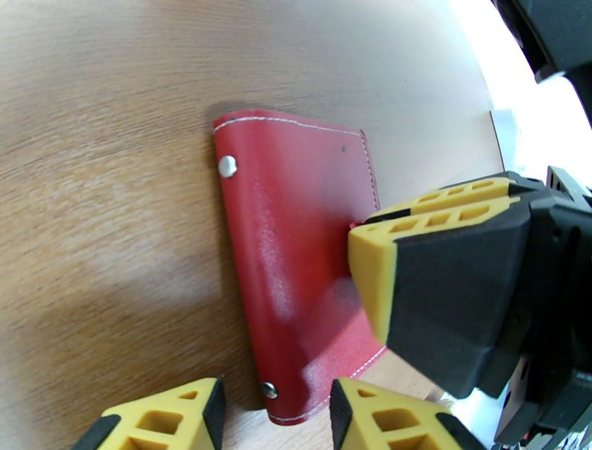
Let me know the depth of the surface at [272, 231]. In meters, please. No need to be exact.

The depth is 0.09 meters.

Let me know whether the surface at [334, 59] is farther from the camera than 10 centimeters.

yes

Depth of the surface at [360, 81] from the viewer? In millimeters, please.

Its depth is about 151 millimeters.

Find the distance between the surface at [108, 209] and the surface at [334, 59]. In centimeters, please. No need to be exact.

Straight line: 13 centimeters.

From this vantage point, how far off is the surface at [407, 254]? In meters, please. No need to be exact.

It's about 0.07 meters away.

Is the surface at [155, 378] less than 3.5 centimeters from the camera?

no

